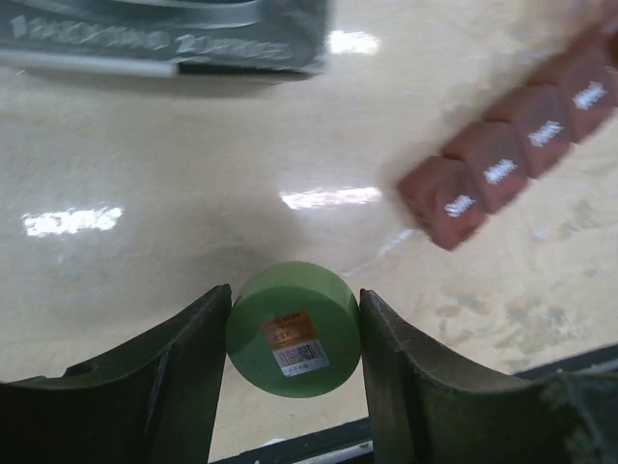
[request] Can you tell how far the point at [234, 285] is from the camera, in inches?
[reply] 7
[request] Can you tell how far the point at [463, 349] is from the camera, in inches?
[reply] 10
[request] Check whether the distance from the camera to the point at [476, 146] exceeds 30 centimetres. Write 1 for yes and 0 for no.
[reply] 0
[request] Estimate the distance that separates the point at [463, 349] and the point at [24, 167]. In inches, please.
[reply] 10
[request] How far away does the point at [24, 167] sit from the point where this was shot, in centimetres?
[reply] 14
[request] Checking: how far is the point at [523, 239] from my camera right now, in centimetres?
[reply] 23
